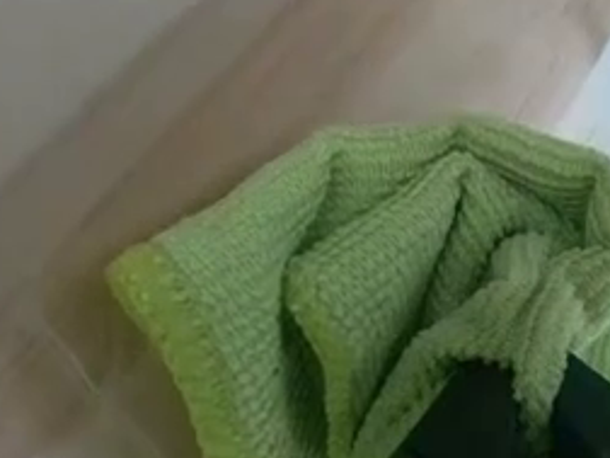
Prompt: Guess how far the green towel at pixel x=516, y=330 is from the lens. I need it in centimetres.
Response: Approx. 9.4 cm.

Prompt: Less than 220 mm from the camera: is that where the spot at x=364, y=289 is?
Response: Yes.

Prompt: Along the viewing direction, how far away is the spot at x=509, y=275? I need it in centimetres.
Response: Approx. 10.5 cm.

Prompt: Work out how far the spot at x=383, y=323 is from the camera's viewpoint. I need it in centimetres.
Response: Approx. 9.8 cm.

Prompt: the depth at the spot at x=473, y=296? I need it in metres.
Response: Approx. 0.103 m.

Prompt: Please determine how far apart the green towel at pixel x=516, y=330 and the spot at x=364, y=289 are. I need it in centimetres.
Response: Approx. 1.9 cm.

